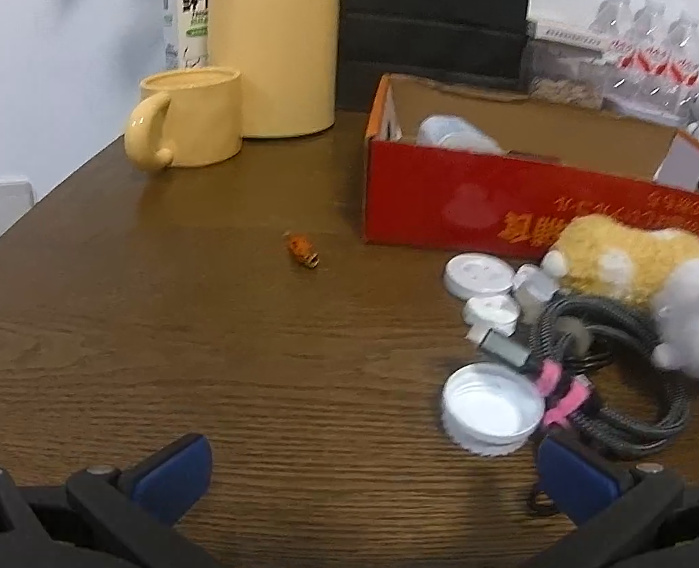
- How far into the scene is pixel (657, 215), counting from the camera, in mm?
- about 291 millimetres
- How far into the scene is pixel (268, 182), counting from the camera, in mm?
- about 414 millimetres
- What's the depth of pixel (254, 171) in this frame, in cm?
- about 43.5 centimetres
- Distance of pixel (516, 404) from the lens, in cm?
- about 19.4 centimetres
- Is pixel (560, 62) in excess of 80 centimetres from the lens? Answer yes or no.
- no
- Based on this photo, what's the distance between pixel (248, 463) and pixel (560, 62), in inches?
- about 23.5 inches
